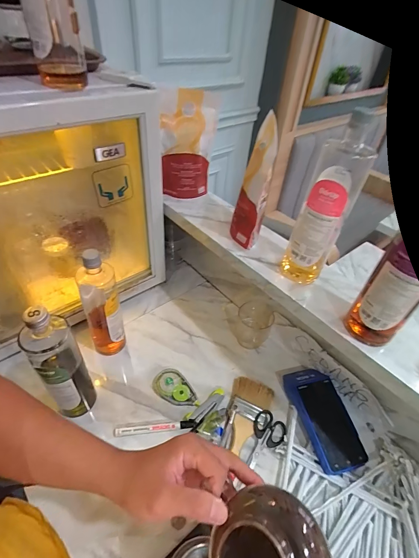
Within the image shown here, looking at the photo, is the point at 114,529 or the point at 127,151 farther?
the point at 127,151

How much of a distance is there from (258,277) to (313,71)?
1.153 meters

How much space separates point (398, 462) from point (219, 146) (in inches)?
52.06

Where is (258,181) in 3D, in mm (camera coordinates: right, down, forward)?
(83, -167, 508)

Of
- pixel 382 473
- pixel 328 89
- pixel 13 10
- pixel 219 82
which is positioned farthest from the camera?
pixel 328 89

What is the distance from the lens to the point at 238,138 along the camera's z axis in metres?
1.439

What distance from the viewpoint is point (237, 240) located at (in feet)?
1.972

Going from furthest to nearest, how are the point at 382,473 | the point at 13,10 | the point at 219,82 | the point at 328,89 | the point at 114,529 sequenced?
the point at 328,89
the point at 219,82
the point at 13,10
the point at 382,473
the point at 114,529

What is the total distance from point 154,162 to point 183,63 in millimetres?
780

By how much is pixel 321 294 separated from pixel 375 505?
0.362 metres

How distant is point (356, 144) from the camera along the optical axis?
1.295 feet

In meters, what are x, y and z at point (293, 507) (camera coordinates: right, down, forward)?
(0.079, 0.215, 0.281)

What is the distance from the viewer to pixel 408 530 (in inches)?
18.87

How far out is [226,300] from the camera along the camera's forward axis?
32.70 inches

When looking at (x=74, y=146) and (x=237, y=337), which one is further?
(x=237, y=337)

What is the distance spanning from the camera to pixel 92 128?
51.3cm

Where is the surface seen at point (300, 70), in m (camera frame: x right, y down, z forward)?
(0.357, -0.818, 1.168)

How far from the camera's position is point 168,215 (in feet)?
2.228

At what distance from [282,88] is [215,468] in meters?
1.364

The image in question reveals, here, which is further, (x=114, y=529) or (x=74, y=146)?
(x=74, y=146)

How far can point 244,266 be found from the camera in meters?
0.563

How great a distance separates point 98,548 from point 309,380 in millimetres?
449

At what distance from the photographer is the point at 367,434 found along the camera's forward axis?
607 millimetres
